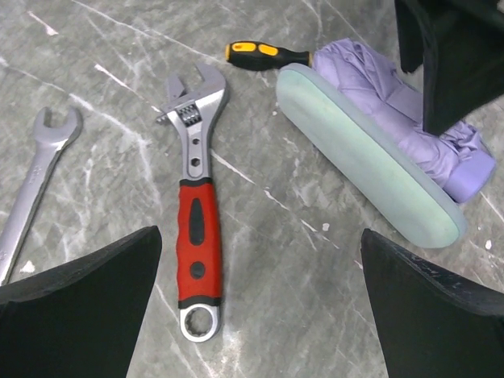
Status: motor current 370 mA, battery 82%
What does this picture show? Dark gripper parts frame a grey marbled surface holding two wrenches, a yellow-and-black handled tool, a pale green case and a lavender fabric item.
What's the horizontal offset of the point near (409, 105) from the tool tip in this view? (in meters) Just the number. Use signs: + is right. 0.113
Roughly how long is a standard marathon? About 42.2 km
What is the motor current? 370 mA
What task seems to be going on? Picking up or sorting objects
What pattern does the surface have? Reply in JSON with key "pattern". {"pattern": "grey marbling with pale veins"}
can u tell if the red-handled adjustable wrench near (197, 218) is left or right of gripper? left
